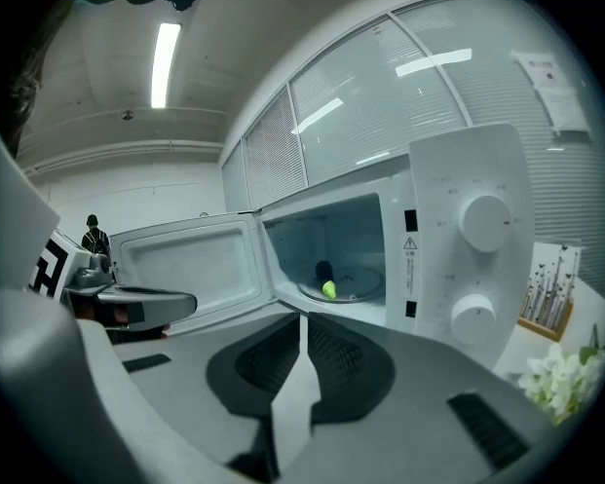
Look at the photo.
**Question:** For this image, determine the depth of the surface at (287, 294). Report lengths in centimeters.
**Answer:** Roughly 33.4 centimeters from the viewpoint.

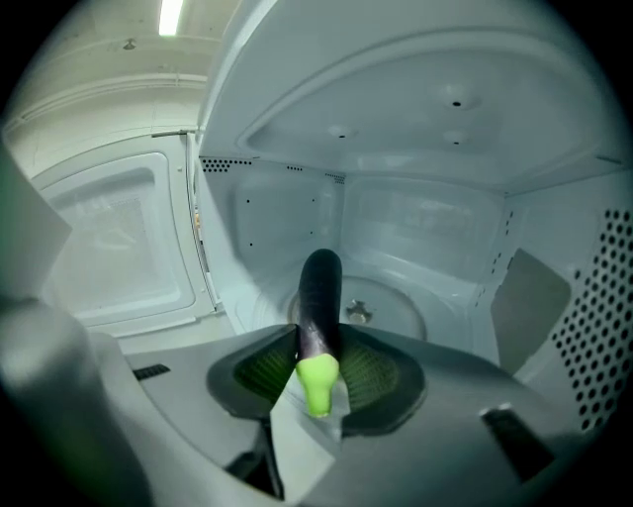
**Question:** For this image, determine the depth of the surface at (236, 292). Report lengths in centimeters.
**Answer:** Roughly 19.2 centimeters from the viewpoint.

